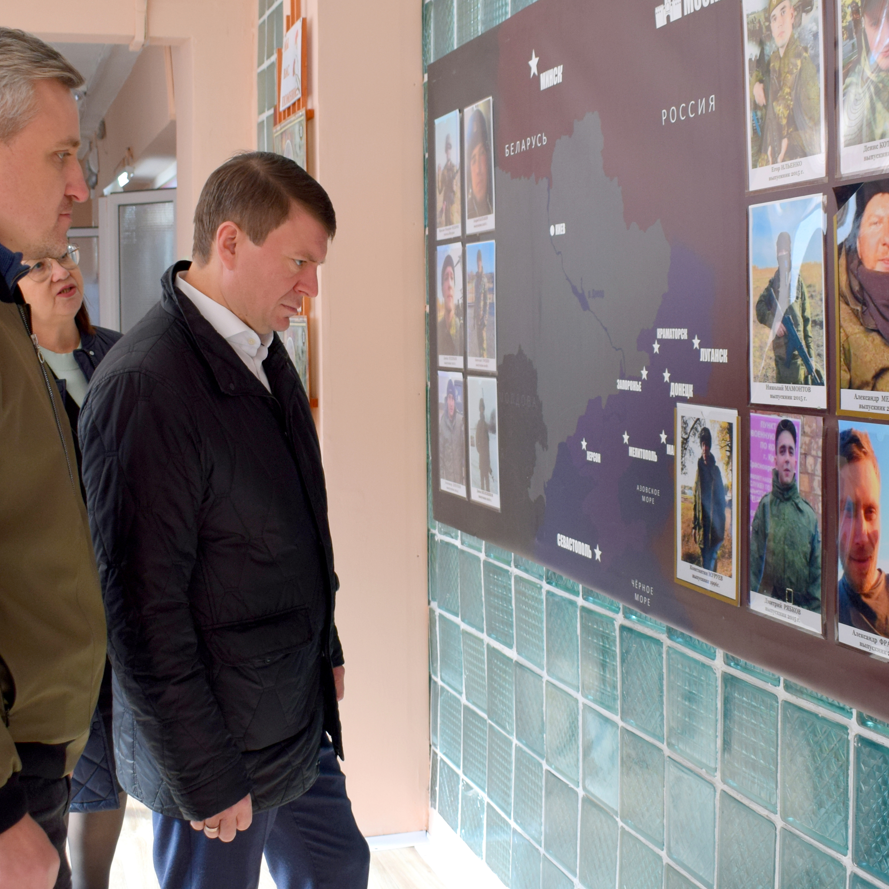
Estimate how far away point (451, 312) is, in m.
3.219
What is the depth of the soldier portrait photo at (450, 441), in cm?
323.4
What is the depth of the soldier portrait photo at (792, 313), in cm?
174.7
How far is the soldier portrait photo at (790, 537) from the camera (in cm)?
177.1
